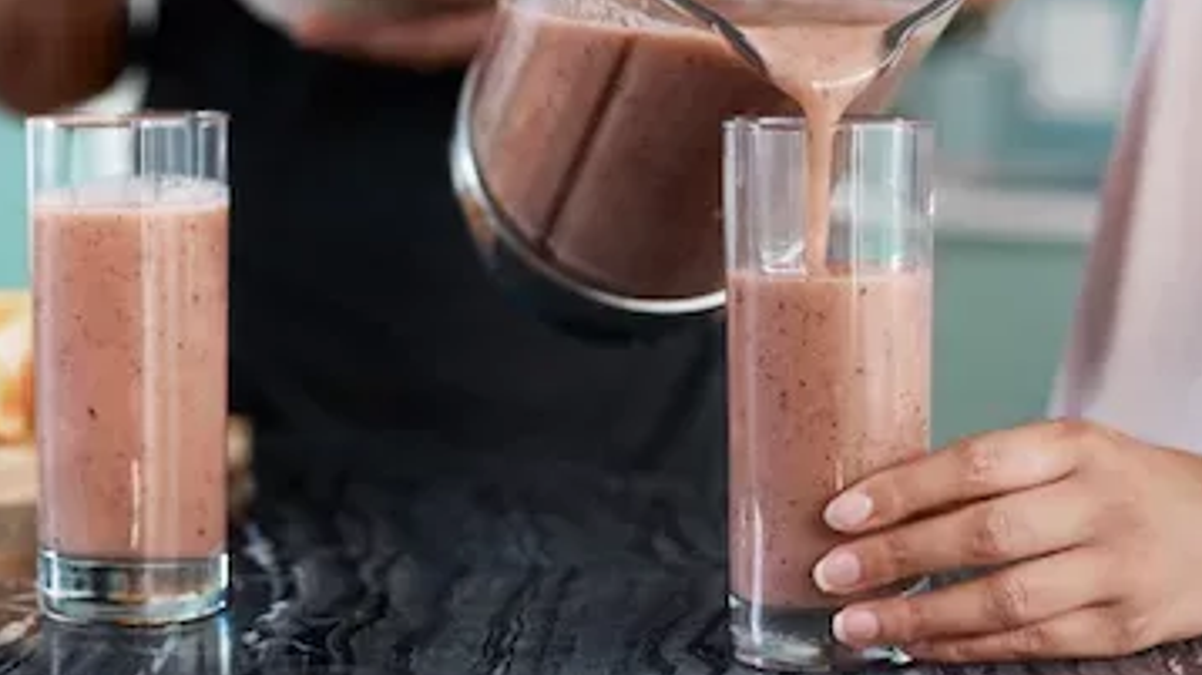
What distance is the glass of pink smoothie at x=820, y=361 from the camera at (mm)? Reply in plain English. The camera sees the glass of pink smoothie at x=820, y=361 at a depth of 1180 millimeters.
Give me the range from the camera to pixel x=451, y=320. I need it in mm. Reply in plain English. The camera is separated from pixel x=451, y=320 by 1793 millimeters.
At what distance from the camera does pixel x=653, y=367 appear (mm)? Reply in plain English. The range from the camera to pixel x=653, y=367 is 1783 millimeters.
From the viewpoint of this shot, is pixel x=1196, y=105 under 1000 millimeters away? No
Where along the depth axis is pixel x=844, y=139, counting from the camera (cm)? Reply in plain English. The camera is separated from pixel x=844, y=139 by 118.4 centimeters.
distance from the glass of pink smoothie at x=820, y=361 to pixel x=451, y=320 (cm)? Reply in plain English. A string stretched from the glass of pink smoothie at x=820, y=361 to pixel x=451, y=320 would measure 63.3 centimeters.
